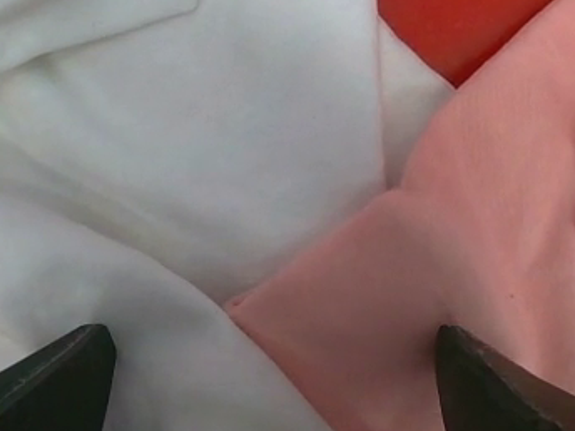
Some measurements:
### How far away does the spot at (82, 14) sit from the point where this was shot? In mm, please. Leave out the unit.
134

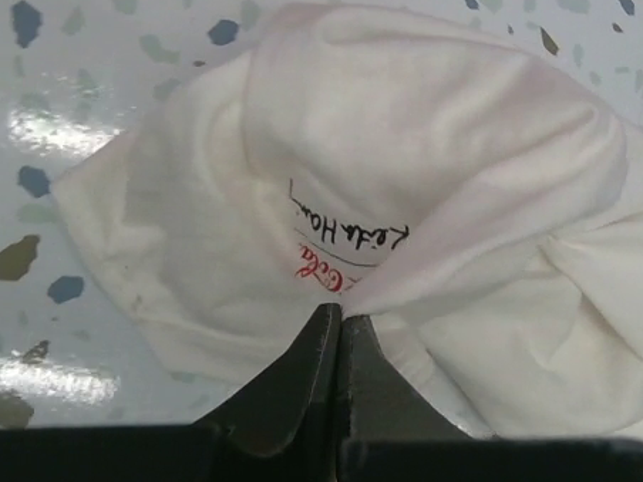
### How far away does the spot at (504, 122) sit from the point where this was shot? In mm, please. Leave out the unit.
179

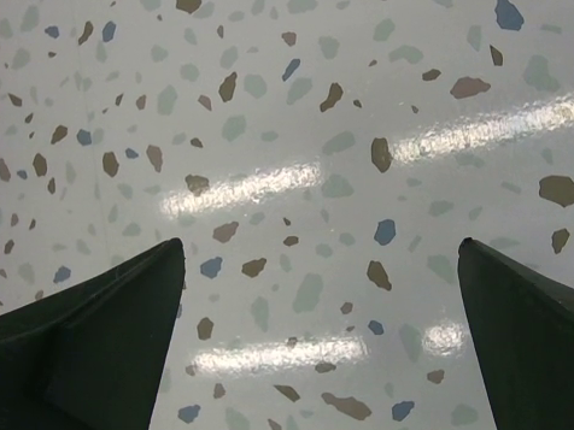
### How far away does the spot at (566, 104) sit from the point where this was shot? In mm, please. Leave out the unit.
233

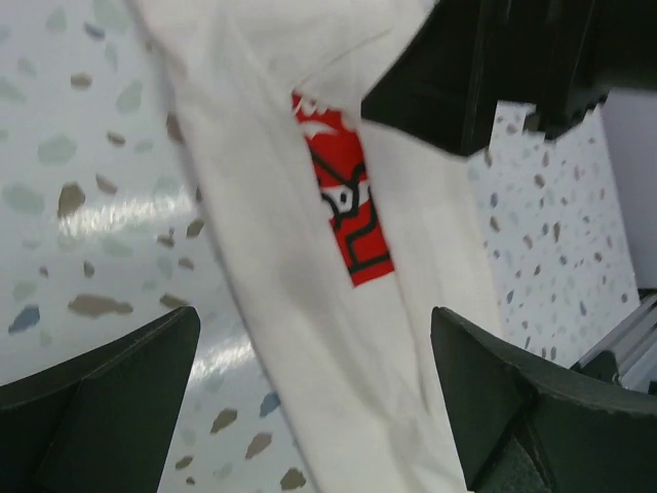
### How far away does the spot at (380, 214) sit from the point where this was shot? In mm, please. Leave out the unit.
334

